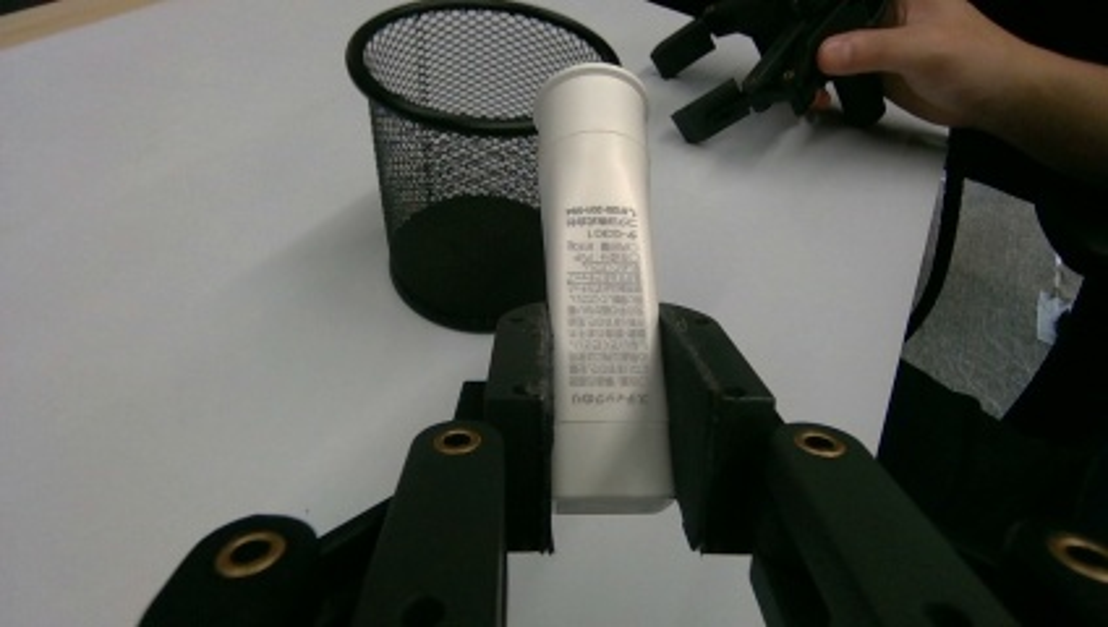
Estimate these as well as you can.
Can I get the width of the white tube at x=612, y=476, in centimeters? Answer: 1.9 centimetres
